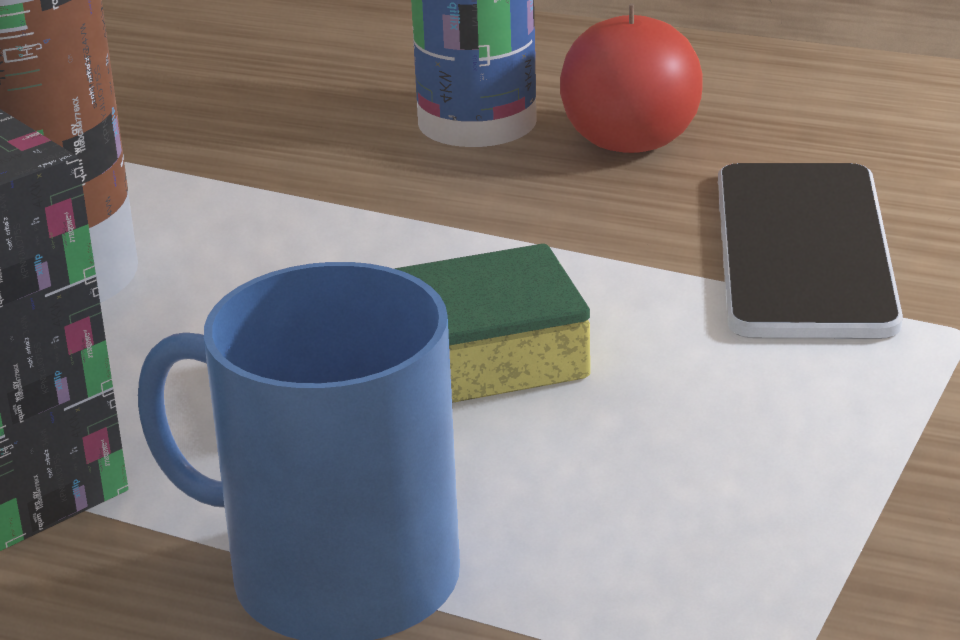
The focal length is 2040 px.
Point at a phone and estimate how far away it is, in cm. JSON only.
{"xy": [805, 252], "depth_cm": 96.2}
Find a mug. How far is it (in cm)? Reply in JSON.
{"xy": [325, 454], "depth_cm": 70.0}
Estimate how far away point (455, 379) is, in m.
0.869
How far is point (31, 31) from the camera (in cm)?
88.1
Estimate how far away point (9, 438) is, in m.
0.780
